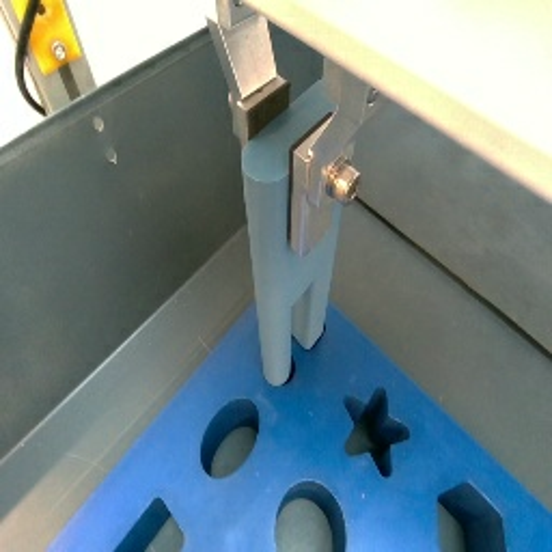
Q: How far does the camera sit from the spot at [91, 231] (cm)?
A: Roughly 26.0 cm.
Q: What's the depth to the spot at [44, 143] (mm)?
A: Roughly 221 mm.
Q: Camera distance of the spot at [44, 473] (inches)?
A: Roughly 10.2 in.
